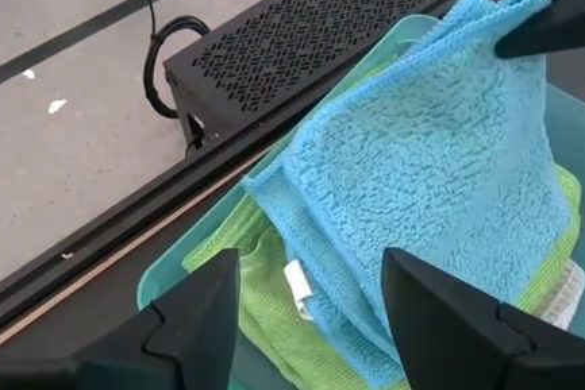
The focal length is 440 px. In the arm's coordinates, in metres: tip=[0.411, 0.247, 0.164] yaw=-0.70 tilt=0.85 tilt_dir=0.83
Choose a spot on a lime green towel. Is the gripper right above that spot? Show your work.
Lime green towel: pixel (270, 304)
Going straight down, the gripper lands at: (281, 357)
Gap right in the image ≈ -0.006 m
Gap up in the image ≈ 0.025 m
Image right, in the arm's axes = (cos(yaw), sin(yaw)) = (cos(-0.70), sin(-0.70)) = (0.765, -0.644)
Image up, in the arm's axes = (-sin(yaw), cos(yaw)) = (0.644, 0.765)
Move = gap right × image right + gap up × image up = -0.006 × (0.765, -0.644) + 0.025 × (0.644, 0.765) = (0.012, 0.023) m
Target = tip + move = (0.411, 0.247) + (0.012, 0.023) = (0.423, 0.270) m
Distance to move = √(0.012² + 0.023²) = 0.026 m
Lined up (within 0.02 m)? 0.026 ≥ 0.02, so no
